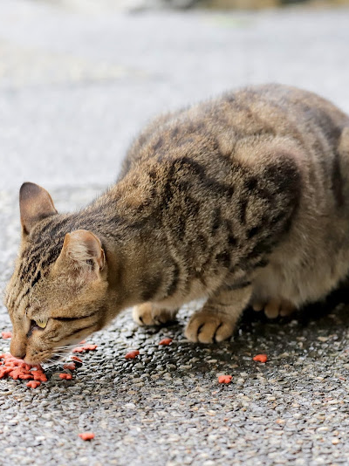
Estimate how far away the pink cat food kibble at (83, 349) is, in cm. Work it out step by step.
Endpoints: (72, 350), (97, 346)
Physical size ≈ 10.9 cm
Apparent size = √((97 - 72)² + (350 - 346)²) = 25 px
Focal length ≈ 760 px
Distance from the camera = focal length × physical size / apparent size = 760 × 10.9 / 25 = 331.4 cm
